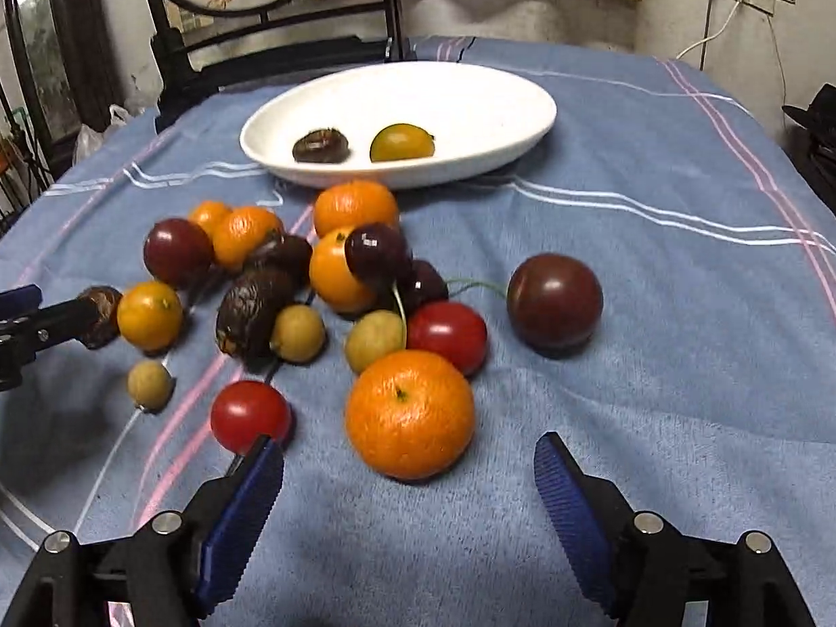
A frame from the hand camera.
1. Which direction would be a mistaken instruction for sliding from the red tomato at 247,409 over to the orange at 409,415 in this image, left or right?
Left
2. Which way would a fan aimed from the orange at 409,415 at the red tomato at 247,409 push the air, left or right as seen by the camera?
Left
